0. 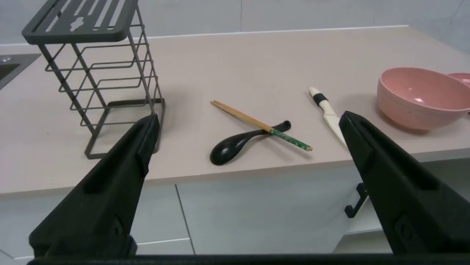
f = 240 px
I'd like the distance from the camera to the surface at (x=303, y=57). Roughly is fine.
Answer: The range from the camera to the surface at (x=303, y=57) is 67cm.
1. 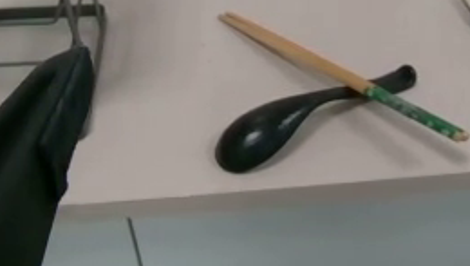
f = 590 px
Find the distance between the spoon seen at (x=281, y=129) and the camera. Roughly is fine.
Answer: The spoon seen at (x=281, y=129) sits 37cm from the camera.
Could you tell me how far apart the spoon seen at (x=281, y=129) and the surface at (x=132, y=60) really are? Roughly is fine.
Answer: The spoon seen at (x=281, y=129) and the surface at (x=132, y=60) sit about 15cm from each other.
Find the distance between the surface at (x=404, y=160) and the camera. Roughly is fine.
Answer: The z-distance from the camera to the surface at (x=404, y=160) is 38cm.
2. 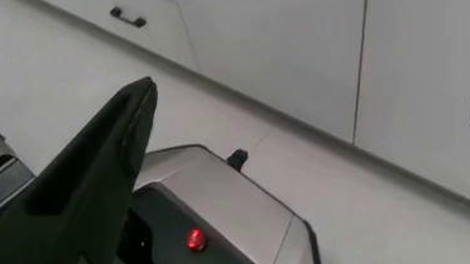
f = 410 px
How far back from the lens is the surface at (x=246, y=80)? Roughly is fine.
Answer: The depth of the surface at (x=246, y=80) is 92cm.
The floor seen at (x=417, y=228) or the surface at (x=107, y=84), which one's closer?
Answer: Of the two, the surface at (x=107, y=84) and the floor seen at (x=417, y=228), the one nearest the camera is the floor seen at (x=417, y=228).
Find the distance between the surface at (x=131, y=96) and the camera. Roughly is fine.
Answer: The surface at (x=131, y=96) lies at roughly 11cm from the camera.
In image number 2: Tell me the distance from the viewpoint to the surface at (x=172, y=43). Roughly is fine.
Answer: The surface at (x=172, y=43) has a depth from the camera of 100cm.
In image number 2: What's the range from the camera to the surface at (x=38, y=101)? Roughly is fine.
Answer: The camera sees the surface at (x=38, y=101) at a depth of 121cm.
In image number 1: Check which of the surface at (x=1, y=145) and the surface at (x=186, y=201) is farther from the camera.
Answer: As for the surface at (x=1, y=145) and the surface at (x=186, y=201), the farther away is the surface at (x=186, y=201).
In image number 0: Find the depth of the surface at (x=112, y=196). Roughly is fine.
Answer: The depth of the surface at (x=112, y=196) is 8cm.
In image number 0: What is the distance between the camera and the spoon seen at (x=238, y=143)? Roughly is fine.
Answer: The spoon seen at (x=238, y=143) lies at roughly 37cm from the camera.
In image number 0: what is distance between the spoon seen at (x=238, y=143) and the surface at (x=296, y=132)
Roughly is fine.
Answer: The distance of the spoon seen at (x=238, y=143) from the surface at (x=296, y=132) is about 12cm.
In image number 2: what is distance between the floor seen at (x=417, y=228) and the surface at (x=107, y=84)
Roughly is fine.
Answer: The direct distance between the floor seen at (x=417, y=228) and the surface at (x=107, y=84) works out to 86cm.
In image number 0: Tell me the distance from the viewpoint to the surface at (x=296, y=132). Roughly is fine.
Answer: Seen from the camera, the surface at (x=296, y=132) lies at a depth of 43cm.
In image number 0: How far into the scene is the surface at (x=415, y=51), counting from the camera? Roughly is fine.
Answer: The surface at (x=415, y=51) lies at roughly 70cm from the camera.
